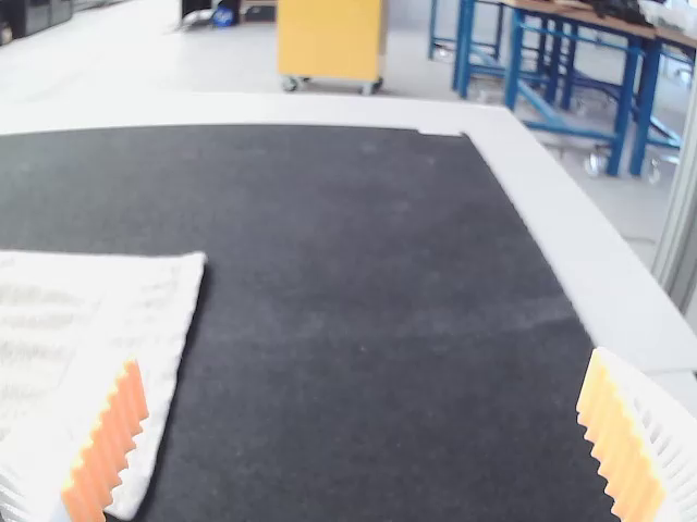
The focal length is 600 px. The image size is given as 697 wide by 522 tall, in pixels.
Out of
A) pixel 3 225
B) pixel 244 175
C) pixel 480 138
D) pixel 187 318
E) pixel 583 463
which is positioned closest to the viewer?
pixel 583 463

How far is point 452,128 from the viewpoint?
94.9 centimetres

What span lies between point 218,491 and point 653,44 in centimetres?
325.5

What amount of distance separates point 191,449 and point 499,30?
18.217 ft

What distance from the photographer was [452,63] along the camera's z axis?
492.9cm

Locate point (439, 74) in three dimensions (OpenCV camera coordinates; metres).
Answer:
(0.657, -1.592, 4.517)

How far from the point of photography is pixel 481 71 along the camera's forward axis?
13.727 feet

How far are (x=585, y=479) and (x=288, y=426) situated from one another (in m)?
0.189

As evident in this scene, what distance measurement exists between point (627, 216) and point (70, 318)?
2701 mm

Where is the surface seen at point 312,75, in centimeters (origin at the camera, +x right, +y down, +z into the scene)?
(-28.6, -127.4, 366.2)

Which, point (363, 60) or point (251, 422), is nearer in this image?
point (251, 422)

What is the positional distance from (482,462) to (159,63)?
466.1 centimetres

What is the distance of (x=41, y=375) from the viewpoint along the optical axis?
367mm

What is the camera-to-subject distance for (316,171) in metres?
0.721

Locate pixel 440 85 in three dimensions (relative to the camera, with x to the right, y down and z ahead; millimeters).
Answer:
(617, -1395, 4211)

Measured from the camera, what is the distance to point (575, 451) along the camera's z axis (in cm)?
34.7

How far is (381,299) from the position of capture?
1.607 feet

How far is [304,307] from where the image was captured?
0.473 metres

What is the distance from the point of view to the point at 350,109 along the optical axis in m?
1.006

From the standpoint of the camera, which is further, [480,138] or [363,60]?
[363,60]

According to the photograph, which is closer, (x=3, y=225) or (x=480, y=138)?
(x=3, y=225)

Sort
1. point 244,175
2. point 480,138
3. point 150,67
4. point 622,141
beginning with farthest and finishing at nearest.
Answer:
point 150,67 > point 622,141 > point 480,138 > point 244,175

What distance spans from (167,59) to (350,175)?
172.06 inches
